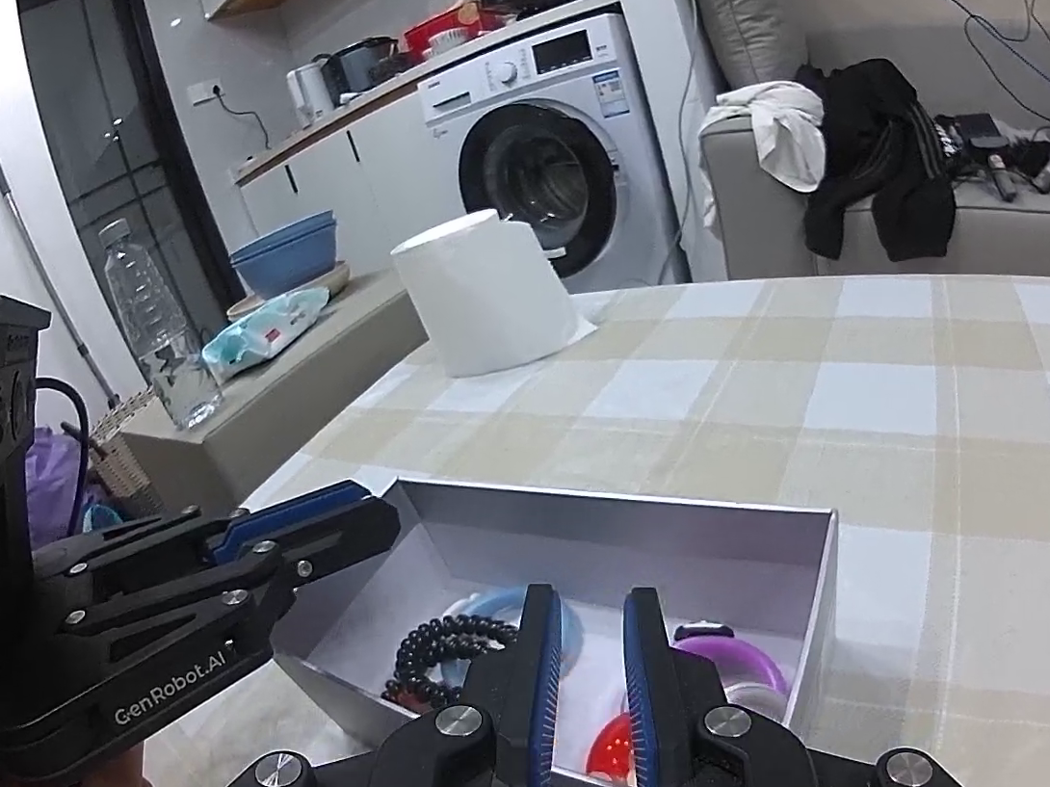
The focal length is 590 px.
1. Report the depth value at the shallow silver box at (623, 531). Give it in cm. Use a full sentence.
In camera coordinates, the shallow silver box at (623, 531) has a depth of 20.6 cm.
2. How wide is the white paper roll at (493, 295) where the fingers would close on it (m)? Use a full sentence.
Edge to edge, the white paper roll at (493, 295) spans 0.120 m.
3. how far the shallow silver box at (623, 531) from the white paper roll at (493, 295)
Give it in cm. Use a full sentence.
A string stretched from the shallow silver box at (623, 531) to the white paper roll at (493, 295) would measure 30.4 cm.
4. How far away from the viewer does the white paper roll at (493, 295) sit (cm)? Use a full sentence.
Relative to the camera, the white paper roll at (493, 295) sits at a depth of 45.4 cm.
